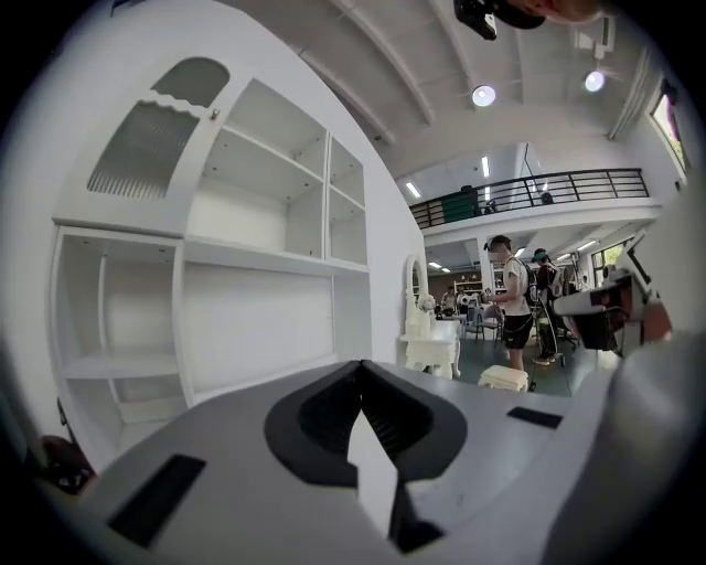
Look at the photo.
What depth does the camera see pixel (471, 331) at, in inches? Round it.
Roughly 148 inches from the viewpoint.
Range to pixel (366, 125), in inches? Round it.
Roughly 149 inches.
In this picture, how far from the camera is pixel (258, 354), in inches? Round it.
I'd say 23 inches.
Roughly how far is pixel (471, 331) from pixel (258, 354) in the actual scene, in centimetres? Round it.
~479 centimetres
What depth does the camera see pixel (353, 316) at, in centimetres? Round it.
It's 84 centimetres away.
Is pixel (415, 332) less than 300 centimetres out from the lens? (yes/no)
yes
